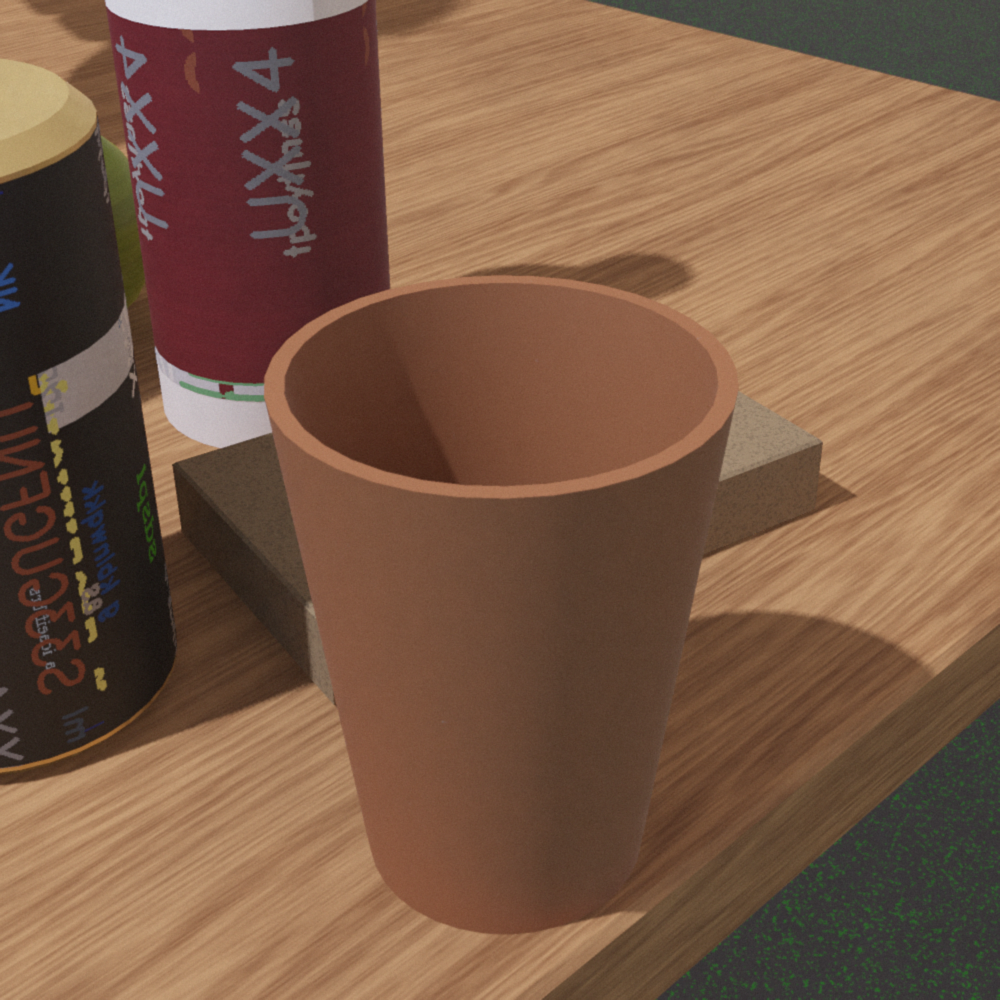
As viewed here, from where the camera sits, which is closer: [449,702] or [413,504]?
[413,504]

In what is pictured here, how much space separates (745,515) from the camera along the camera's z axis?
1.176 feet

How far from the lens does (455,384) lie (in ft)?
0.874

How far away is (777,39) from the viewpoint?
3.965 metres

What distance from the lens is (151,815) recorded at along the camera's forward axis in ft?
0.941

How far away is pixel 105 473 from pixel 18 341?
34mm

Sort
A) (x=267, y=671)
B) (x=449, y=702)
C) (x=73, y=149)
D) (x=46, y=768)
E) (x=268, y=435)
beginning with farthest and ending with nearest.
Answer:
(x=268, y=435) > (x=267, y=671) > (x=46, y=768) > (x=73, y=149) > (x=449, y=702)

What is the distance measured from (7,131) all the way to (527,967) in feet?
0.524

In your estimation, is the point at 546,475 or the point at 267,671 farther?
the point at 267,671

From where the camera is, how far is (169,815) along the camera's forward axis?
0.941 feet

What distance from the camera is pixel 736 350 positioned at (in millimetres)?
446

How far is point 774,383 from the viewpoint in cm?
42.9

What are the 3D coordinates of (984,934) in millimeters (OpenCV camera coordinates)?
(456, 409, 1449)

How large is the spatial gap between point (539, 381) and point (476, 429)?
14 mm

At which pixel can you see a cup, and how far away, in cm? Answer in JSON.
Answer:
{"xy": [502, 592], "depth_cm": 21.3}

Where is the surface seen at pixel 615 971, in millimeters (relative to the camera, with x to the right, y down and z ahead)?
(20, 82, 268)

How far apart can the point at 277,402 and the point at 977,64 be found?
3.886 meters

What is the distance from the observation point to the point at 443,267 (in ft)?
1.633
